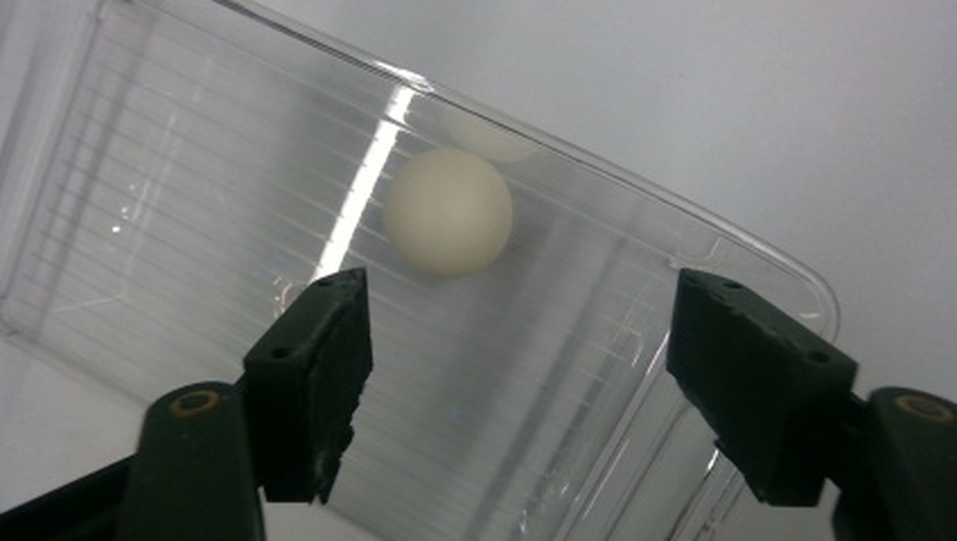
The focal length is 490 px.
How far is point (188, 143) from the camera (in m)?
0.191
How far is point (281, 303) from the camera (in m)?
0.192
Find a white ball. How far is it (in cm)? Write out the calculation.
Pixel: (448, 217)
Opposite edges: (384, 213), (511, 213)
Apparent size = 511 - 384 = 127 px
Actual size ≈ 4.3 cm
Distance from the camera = focal length × actual size / apparent size = 490 × 4.3 / 127 = 16.6 cm
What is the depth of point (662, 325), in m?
0.175
